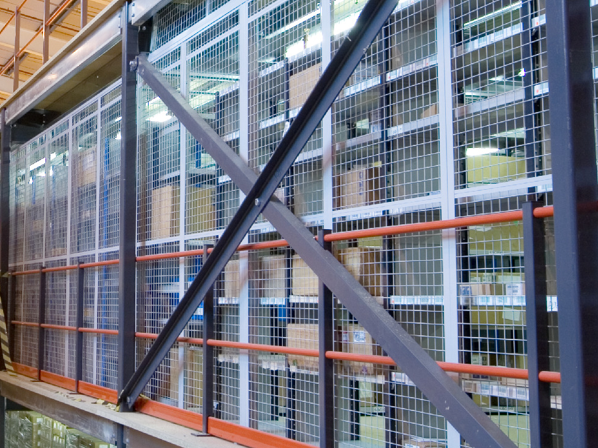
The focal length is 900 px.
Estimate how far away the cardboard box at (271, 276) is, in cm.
524.2
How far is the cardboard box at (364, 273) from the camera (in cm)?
432.8
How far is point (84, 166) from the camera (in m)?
8.906
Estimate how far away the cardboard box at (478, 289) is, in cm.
369.9
